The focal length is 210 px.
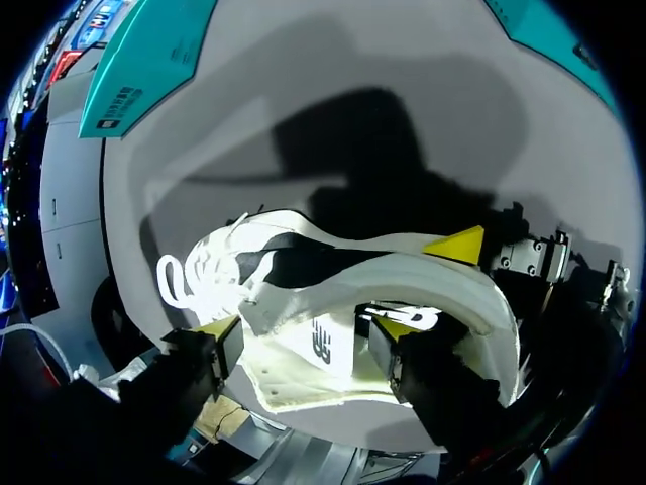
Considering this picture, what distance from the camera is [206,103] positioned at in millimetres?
206

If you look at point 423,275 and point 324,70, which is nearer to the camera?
point 423,275

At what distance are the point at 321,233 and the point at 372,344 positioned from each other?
10.1 cm

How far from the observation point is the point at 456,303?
77 millimetres

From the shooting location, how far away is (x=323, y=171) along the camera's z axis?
0.174 m

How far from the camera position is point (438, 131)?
0.429 ft

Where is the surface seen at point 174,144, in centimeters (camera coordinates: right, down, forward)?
(-21.0, -14.3, 24.2)

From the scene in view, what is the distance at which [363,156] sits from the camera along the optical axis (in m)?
0.159

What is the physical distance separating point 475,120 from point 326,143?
132 mm

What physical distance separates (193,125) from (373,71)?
23.0cm

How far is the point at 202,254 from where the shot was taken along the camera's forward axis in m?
0.181

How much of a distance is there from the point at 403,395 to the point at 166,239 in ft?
1.208

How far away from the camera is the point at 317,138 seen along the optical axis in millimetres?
169

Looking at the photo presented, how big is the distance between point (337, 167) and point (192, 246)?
0.727 feet

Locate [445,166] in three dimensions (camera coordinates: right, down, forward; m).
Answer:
(0.100, -0.058, 0.136)

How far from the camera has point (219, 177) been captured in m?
0.218

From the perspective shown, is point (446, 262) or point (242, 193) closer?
point (446, 262)

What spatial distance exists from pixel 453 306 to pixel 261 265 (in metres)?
0.112

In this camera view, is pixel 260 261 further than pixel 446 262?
Yes

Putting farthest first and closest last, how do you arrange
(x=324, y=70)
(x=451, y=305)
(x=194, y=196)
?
(x=194, y=196)
(x=324, y=70)
(x=451, y=305)

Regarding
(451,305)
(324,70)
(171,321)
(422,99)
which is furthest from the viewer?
(171,321)

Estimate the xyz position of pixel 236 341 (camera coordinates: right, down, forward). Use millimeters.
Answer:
(-38, 48, 91)

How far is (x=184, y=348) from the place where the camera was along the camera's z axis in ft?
0.203
